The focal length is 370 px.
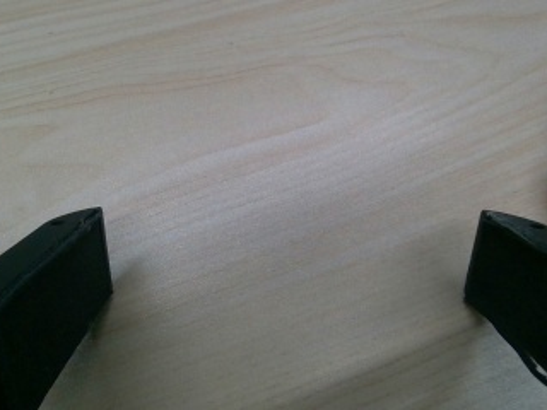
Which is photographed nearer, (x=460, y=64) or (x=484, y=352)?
(x=484, y=352)

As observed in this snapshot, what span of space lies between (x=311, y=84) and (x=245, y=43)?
0.03 meters

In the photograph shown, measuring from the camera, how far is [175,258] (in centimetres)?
10.0

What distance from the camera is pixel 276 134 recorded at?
120mm

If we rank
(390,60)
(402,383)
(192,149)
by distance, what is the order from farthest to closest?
(390,60)
(192,149)
(402,383)

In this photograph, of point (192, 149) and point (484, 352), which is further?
point (192, 149)

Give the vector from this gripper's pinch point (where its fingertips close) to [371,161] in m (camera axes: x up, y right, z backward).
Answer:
(0.021, 0.026, -0.003)

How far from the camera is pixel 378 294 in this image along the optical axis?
0.322 ft

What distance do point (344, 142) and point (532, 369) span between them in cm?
7.5

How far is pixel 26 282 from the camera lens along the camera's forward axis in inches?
2.29

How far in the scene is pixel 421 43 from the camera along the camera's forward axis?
0.14 m

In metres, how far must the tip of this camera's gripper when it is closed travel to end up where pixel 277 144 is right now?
0.03

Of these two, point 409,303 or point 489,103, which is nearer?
point 409,303

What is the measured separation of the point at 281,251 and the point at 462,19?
0.12 meters

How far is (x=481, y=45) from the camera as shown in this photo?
14.2 centimetres

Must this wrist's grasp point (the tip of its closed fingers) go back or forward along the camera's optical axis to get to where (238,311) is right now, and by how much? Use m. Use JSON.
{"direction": "back", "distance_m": 0.019}

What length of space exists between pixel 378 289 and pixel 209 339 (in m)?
0.04

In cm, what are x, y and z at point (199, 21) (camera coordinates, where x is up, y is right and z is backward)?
(7.2, -2.9, -14.3)

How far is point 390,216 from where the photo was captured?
108 mm

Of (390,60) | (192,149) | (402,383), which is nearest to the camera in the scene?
(402,383)

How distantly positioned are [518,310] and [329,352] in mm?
41

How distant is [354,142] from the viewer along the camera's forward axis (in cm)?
11.9

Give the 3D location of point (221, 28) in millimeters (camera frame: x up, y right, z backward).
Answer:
(68, -20, -142)

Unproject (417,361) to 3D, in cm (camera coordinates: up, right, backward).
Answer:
(-3.8, 3.5, -9.1)

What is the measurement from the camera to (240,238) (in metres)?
0.10

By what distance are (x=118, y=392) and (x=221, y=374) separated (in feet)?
0.08

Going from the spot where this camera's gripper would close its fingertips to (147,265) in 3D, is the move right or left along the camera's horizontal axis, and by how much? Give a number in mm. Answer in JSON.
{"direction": "left", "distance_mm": 38}
